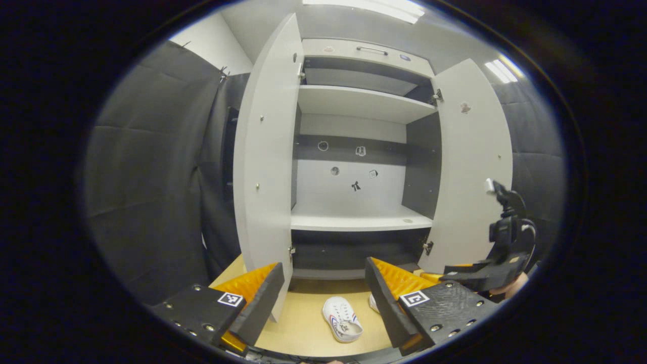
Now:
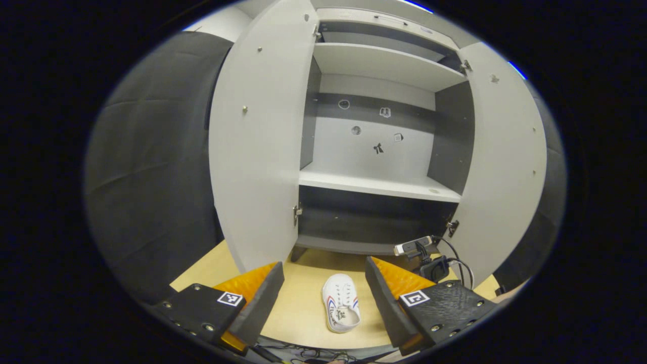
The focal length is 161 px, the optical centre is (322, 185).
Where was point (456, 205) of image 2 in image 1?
[428, 229]
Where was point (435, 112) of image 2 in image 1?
[406, 145]
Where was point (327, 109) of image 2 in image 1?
[308, 152]
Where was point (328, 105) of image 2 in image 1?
[308, 147]
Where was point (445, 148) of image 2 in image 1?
[415, 178]
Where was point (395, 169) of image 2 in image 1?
[372, 202]
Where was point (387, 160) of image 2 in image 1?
[364, 197]
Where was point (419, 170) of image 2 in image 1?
[393, 202]
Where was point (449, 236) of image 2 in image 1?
[426, 255]
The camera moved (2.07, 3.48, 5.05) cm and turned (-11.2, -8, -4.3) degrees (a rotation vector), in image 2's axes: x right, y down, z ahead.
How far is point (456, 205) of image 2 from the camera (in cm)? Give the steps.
In image 1: (428, 229)
Lens distortion: too large to triangulate
Depth by eye ≈ 28.7 cm
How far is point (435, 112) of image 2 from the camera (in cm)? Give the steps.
In image 1: (406, 145)
Lens distortion: too large to triangulate
Depth by eye ≈ 38.7 cm
